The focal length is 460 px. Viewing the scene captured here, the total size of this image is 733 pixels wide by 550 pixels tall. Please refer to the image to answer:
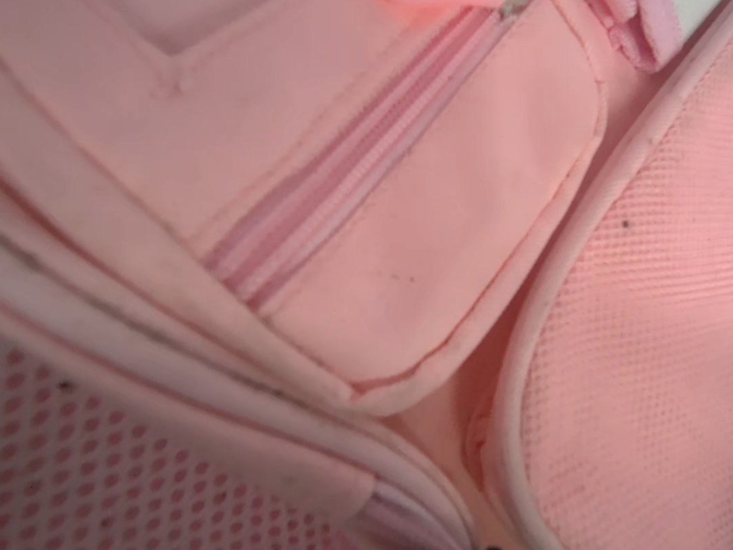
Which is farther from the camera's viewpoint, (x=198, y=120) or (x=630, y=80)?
(x=630, y=80)

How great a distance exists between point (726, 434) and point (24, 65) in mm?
159

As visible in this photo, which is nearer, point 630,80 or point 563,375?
point 563,375

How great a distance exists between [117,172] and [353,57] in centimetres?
4.3

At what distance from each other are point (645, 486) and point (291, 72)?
0.112 metres

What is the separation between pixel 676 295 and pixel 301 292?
0.094m

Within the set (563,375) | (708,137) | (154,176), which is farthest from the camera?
(708,137)

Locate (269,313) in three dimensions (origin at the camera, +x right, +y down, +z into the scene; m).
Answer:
(-0.014, 0.006, 0.077)

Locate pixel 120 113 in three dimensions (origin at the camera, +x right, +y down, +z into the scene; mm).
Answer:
(-34, -22, 74)

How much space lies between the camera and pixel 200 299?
0.241ft

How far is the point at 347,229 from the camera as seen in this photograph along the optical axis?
0.270 ft

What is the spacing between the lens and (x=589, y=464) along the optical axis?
0.316 ft

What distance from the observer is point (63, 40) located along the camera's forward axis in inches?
2.86

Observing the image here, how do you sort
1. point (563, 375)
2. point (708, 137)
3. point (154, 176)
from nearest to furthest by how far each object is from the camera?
point (154, 176) < point (563, 375) < point (708, 137)

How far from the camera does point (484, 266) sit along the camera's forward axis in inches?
3.66

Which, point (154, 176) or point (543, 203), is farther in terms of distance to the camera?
point (543, 203)

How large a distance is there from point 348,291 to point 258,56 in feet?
0.132

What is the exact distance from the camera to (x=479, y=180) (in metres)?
0.094

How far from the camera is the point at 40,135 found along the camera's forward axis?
6.9 cm

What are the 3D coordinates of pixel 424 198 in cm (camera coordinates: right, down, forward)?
(1.2, -1.4, 8.9)

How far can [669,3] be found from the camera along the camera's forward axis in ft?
0.387

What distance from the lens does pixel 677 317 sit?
106 millimetres
